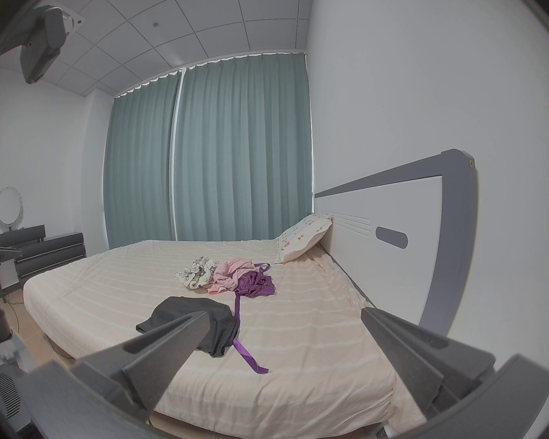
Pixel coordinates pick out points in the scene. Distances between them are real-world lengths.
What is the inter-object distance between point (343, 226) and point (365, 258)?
0.274 m

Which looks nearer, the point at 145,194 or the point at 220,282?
the point at 220,282

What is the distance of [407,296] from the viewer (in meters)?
0.307

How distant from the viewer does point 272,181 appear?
196.2 cm

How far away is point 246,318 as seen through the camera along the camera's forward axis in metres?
0.486

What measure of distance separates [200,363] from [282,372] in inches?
7.78

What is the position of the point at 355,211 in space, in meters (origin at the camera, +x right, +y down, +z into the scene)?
(0.341, -0.037, 0.660)

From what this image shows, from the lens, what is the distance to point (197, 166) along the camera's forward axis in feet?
6.486

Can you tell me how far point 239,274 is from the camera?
0.724 meters

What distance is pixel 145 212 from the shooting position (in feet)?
6.764

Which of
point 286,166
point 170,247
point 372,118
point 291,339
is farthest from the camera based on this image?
point 286,166

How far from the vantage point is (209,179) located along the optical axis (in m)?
1.988

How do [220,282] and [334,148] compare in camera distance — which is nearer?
[220,282]

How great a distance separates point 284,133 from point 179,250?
1698 millimetres

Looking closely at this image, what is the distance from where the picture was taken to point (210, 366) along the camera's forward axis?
294 millimetres

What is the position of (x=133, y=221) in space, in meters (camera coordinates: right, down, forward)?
(-2.116, -0.001, 2.086)

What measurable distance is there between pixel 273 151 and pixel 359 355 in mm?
1987

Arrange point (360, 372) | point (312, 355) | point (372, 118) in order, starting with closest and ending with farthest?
point (360, 372)
point (312, 355)
point (372, 118)

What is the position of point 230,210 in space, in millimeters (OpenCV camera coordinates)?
(-537, -113, 2012)

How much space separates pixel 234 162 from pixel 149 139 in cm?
142.1

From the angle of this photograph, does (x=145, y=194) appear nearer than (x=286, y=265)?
No

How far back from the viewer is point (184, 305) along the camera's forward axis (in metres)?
0.500

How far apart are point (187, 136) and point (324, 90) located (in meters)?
1.727
